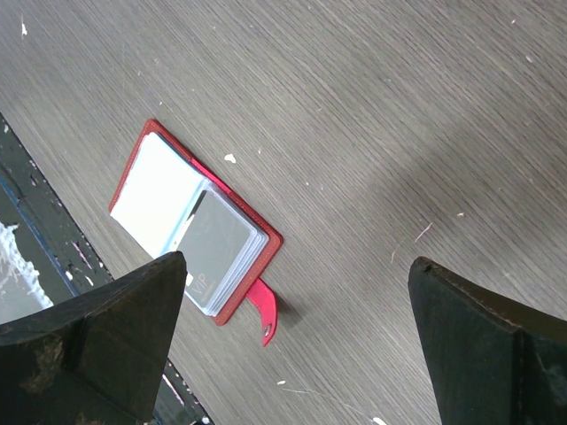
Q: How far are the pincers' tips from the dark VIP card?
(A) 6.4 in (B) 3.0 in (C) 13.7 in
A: A
